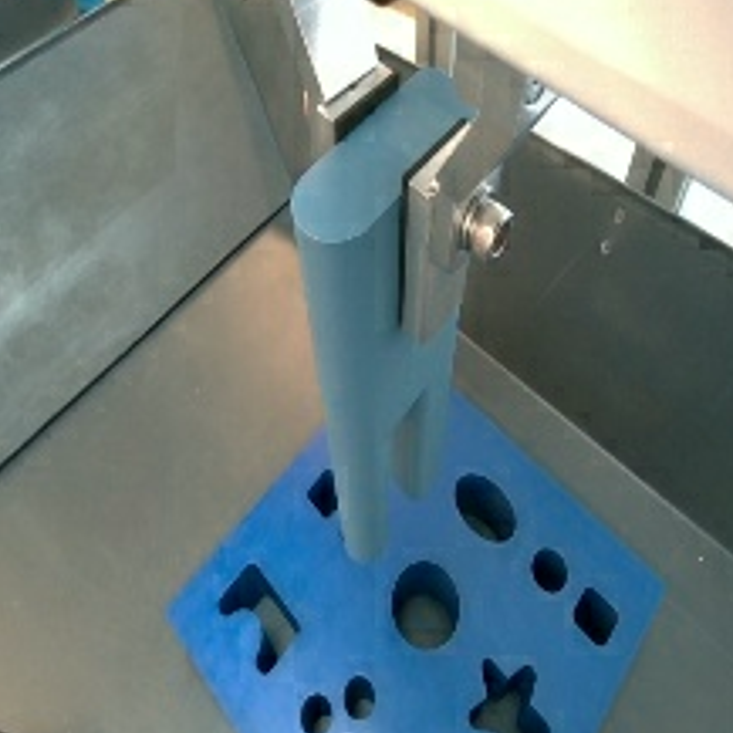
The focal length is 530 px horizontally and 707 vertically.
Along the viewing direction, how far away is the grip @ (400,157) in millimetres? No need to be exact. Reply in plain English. Looks like 125 millimeters.
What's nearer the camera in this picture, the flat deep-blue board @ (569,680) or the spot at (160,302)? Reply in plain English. Closer: the flat deep-blue board @ (569,680)
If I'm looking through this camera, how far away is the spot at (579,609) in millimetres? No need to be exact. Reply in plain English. Around 342 millimeters.
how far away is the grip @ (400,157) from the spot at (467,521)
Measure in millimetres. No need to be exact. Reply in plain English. approx 309 millimeters
